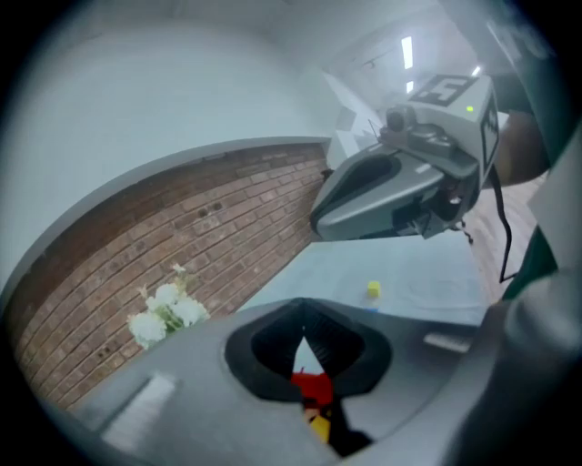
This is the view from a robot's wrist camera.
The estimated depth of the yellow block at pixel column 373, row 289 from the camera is 34 centimetres.
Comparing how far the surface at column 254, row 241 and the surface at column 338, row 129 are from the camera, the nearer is the surface at column 254, row 241.
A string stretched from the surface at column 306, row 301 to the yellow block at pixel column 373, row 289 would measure 33 centimetres.
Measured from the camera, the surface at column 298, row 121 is 80 centimetres away.
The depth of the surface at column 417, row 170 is 7 centimetres.
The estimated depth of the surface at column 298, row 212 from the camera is 91 centimetres.
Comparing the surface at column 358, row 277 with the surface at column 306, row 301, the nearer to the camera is the surface at column 306, row 301.
